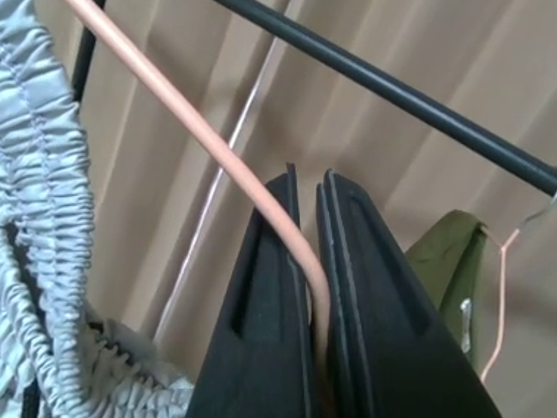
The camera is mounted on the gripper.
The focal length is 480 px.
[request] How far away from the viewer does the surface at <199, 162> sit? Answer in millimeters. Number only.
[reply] 875
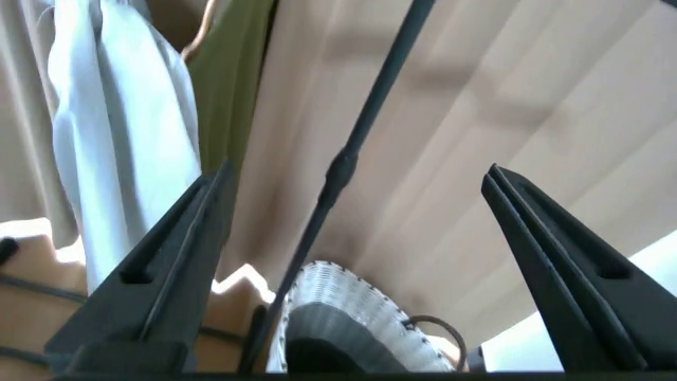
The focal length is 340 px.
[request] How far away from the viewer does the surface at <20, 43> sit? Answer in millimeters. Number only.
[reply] 613
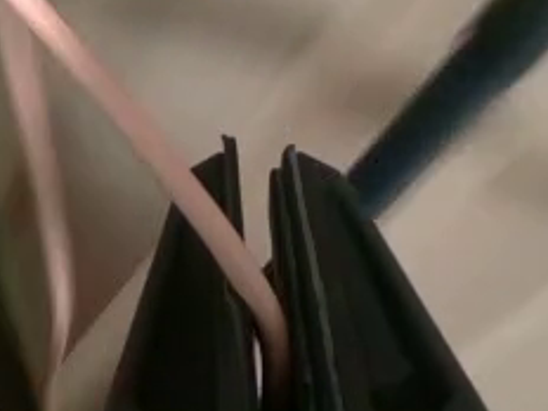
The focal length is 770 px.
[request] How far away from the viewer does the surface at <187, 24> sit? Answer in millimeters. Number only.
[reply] 546
